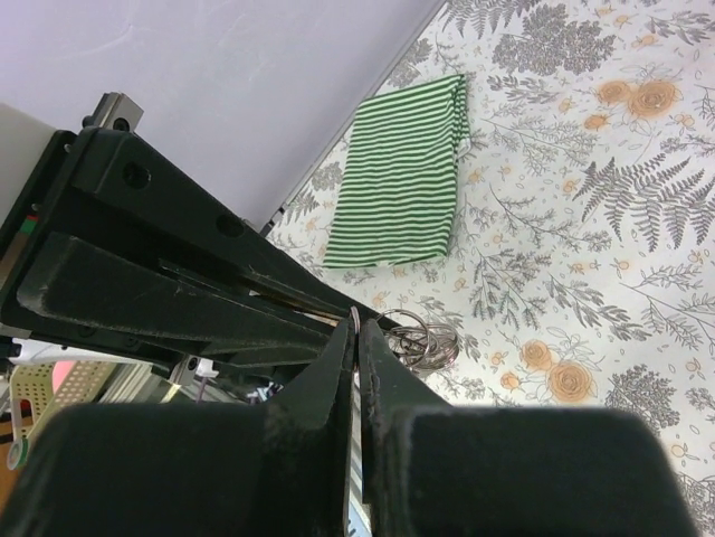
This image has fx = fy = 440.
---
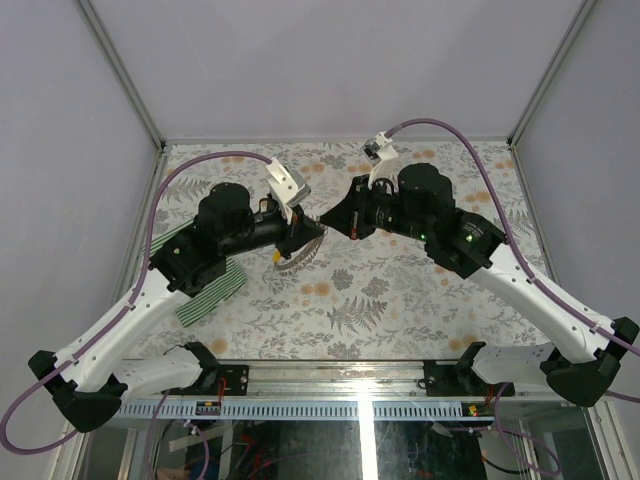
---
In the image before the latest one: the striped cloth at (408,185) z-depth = 599 millimetres
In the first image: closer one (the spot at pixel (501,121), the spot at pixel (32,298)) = the spot at pixel (32,298)
